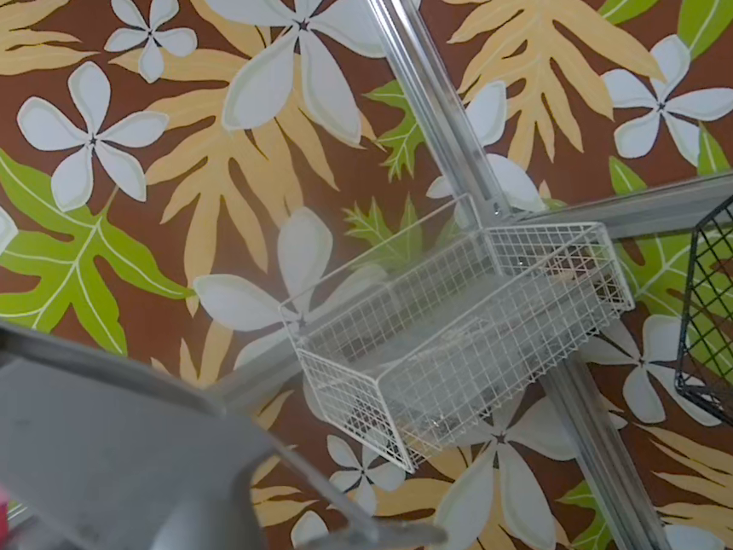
what is distance of the surface at (453, 8) to the camera
I need it in centimetres.
Answer:
65.1 cm
Depth reading at the surface at (77, 200) (centimetres)?
Answer:
52.5 cm
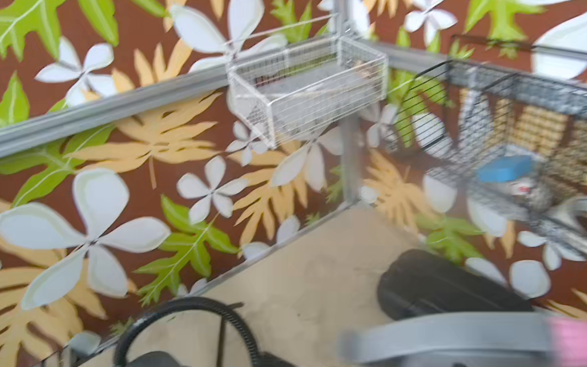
what is distance of the surface at (222, 261) to the camera
I need it in centimetres.
Answer:
83.2 cm
Depth reading at the surface at (201, 189) (centimetres)?
Answer:
72.8 cm
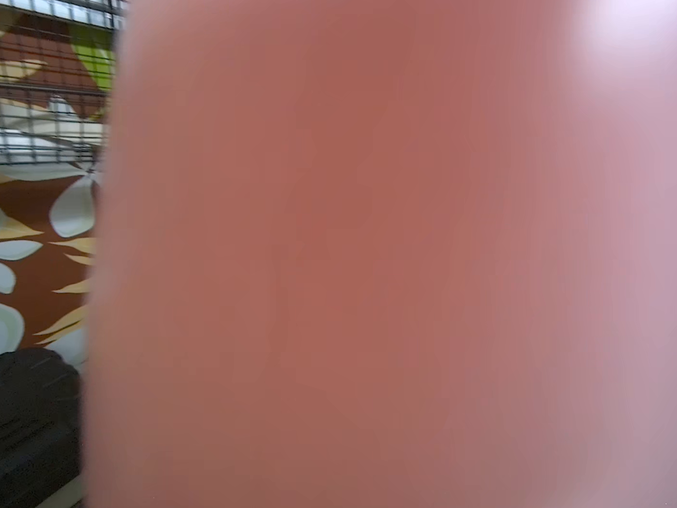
what is distance of the surface at (49, 463) to the camera
I need it in centimetres.
Answer:
28.0 cm
Depth reading at the surface at (51, 323) (centimetres)?
Answer:
40.4 cm
